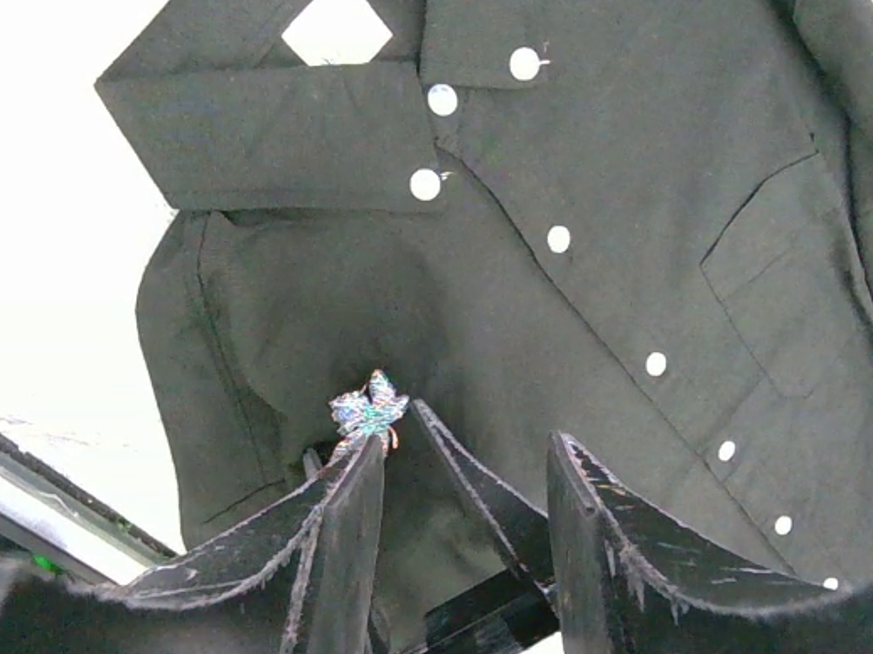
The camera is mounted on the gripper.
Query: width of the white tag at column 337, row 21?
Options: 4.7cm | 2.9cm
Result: 2.9cm
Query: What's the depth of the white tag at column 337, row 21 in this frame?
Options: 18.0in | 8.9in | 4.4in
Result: 8.9in
